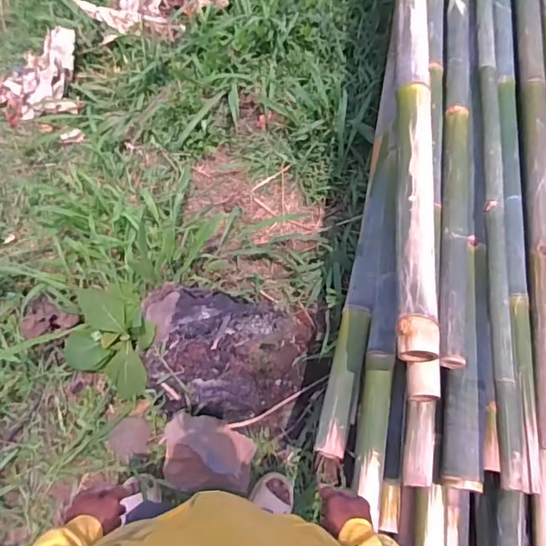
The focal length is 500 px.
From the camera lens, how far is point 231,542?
399 millimetres

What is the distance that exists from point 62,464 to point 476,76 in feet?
4.904

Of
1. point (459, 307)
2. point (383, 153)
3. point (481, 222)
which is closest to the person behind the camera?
point (459, 307)

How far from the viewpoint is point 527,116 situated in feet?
4.221

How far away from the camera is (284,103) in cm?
172.6

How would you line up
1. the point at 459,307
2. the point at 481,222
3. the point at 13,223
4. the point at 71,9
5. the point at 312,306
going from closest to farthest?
1. the point at 459,307
2. the point at 481,222
3. the point at 312,306
4. the point at 13,223
5. the point at 71,9

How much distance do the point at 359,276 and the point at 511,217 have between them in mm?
398

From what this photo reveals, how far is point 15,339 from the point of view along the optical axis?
4.881ft

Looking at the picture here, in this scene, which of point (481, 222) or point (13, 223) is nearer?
point (481, 222)

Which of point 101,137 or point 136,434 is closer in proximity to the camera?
point 136,434

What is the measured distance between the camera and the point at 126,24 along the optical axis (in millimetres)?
1841

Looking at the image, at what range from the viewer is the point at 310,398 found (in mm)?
1341

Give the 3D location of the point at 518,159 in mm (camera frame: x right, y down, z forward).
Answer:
(601, -279, 1216)

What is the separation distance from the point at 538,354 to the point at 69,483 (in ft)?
3.831

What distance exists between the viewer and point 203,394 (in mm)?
1278

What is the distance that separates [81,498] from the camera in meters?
0.648

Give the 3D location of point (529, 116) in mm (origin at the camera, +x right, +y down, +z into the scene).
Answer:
(665, -407, 1284)

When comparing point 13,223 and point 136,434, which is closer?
point 136,434

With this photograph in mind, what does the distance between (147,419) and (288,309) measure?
492 millimetres

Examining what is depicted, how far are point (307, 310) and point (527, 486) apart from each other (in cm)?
71.1

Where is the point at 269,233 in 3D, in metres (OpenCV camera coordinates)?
(-0.012, -0.127, 1.587)

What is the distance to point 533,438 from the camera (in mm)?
960

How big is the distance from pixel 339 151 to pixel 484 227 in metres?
0.618
